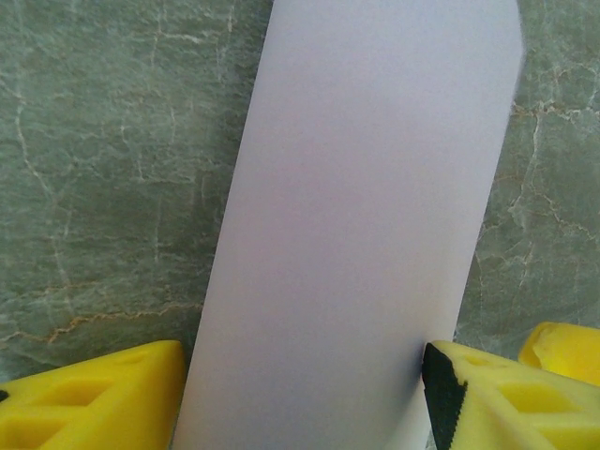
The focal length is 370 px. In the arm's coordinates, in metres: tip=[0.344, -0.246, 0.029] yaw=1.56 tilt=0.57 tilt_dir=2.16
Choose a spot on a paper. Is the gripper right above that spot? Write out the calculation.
Paper: pixel (366, 216)
Where the gripper would land: (300, 362)
Gap right in the picture ≈ 0.017 m
Gap up in the picture ≈ 0.036 m
Picture right, in the arm's axes = (cos(yaw), sin(yaw)) = (cos(1.56), sin(1.56)) = (0.011, 1.000)
Picture up, in the arm's axes = (-sin(yaw), cos(yaw)) = (-1.000, 0.011)
Move = gap right × picture right + gap up × picture up = 0.017 × (0.011, 1.000) + 0.036 × (-1.000, 0.011) = (-0.036, 0.017) m
New position = tip + move = (0.344, -0.246) + (-0.036, 0.017) = (0.308, -0.229) m
Length of the move = √((-0.036)² + 0.017²) = 0.040 m
Lined up (within 0.02 m)? 0.040 ≥ 0.02, so no
